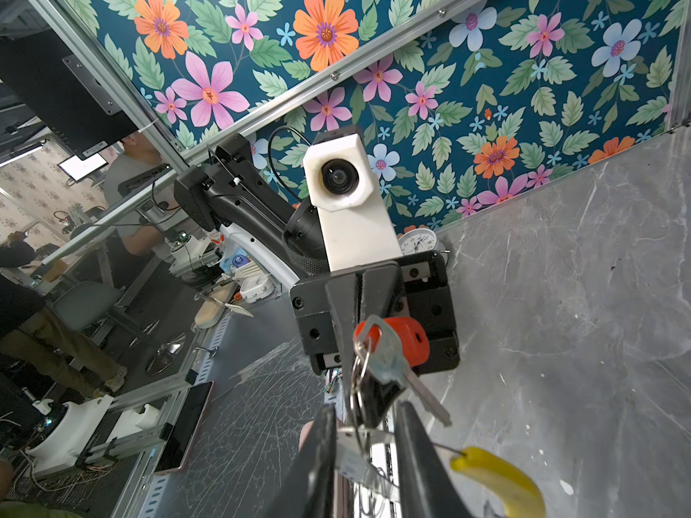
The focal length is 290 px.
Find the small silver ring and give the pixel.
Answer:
(360,385)

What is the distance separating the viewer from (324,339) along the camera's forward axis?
193mm

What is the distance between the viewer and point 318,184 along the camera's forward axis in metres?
0.161

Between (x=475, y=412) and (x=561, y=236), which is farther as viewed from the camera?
(x=561, y=236)

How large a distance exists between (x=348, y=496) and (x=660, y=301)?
496 mm

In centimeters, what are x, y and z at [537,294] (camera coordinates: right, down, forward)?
(32.1, 5.5, 46.7)

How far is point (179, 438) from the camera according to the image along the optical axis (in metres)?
0.634

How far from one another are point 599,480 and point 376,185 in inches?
15.28

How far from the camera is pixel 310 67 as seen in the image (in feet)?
1.844

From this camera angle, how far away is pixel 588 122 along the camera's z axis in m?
0.604

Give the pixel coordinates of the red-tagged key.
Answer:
[405,340]

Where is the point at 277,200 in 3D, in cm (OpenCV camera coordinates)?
(-8.0, -6.6, 35.5)

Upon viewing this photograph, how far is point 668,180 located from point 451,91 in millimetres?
422

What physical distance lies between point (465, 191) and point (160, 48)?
69.7cm

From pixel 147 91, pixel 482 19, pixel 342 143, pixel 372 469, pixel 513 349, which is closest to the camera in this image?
pixel 372 469

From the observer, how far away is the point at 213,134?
25.35 inches

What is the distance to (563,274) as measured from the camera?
0.466 meters

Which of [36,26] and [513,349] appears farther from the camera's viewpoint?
[36,26]

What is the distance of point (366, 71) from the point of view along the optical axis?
568mm
